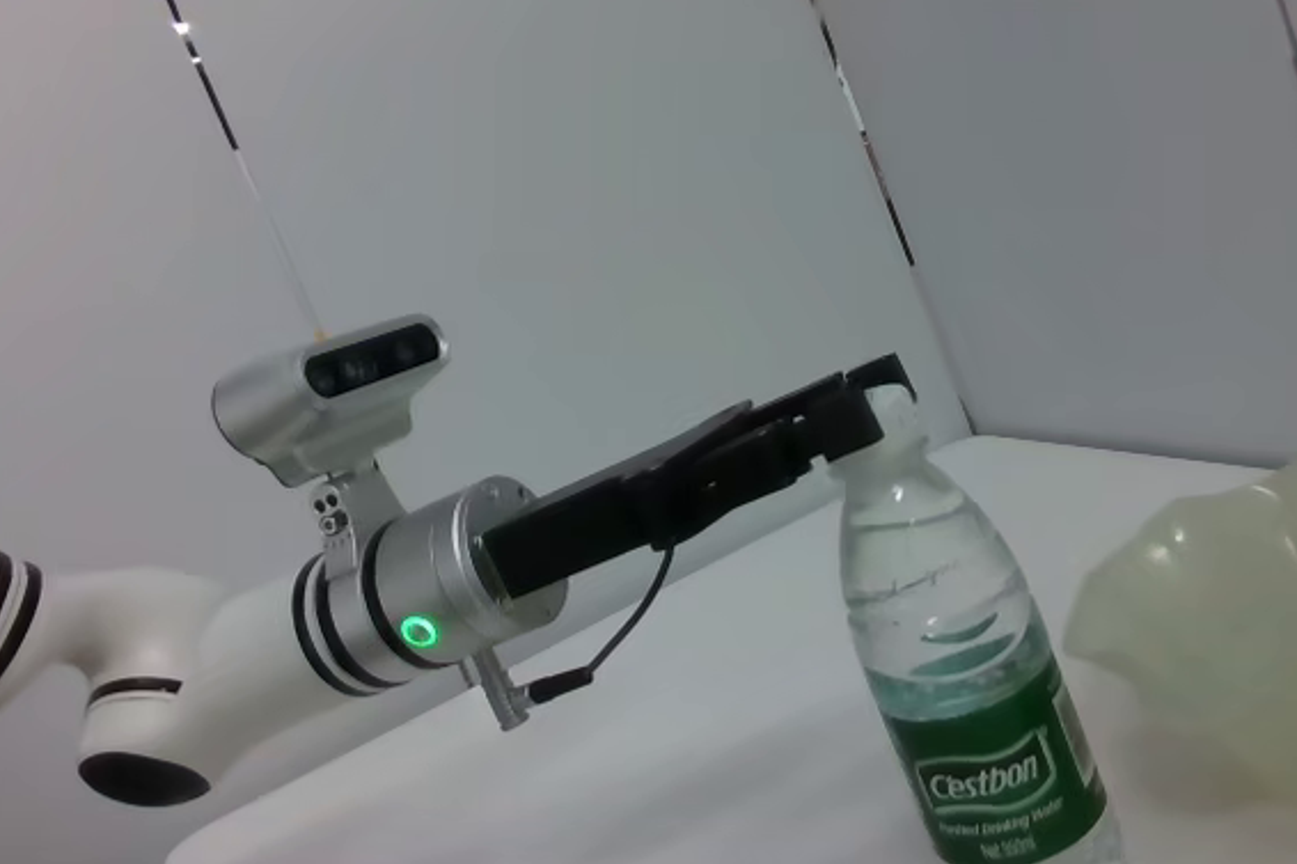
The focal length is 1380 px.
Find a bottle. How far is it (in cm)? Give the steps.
Location: (952, 640)
Edge pixels: (869, 677), (1038, 614)
Span in pixels = √((1038 - 869)² + (677 - 614)²) = 180 px
Actual span ≈ 5.8 cm
Distance from the camera = focal length × actual span / span in pixels = 1380 × 5.8 / 180 = 44.5 cm
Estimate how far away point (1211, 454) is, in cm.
80.2
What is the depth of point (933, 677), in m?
0.43
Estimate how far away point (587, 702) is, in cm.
80.2
